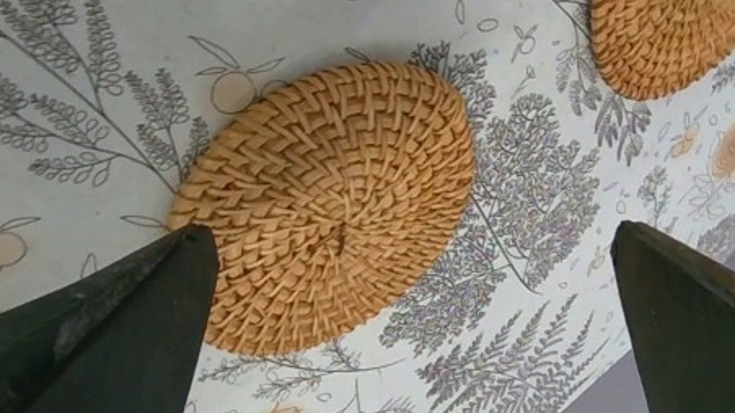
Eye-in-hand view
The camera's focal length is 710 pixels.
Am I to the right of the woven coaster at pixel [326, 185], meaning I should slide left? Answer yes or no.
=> Yes.
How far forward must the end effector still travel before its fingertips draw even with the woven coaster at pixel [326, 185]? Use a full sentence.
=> Projected onto the approach axis, the distance from the fingertips to the woven coaster at pixel [326, 185] comes to 3.1 centimeters.
